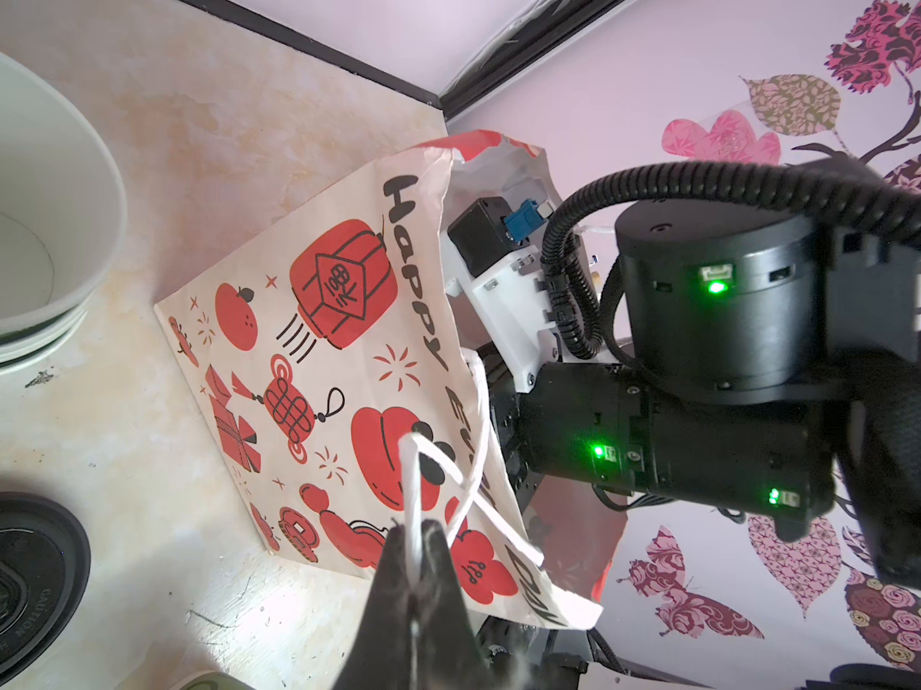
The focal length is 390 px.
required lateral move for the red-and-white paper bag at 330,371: Left.
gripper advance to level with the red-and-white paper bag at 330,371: 10.6cm.
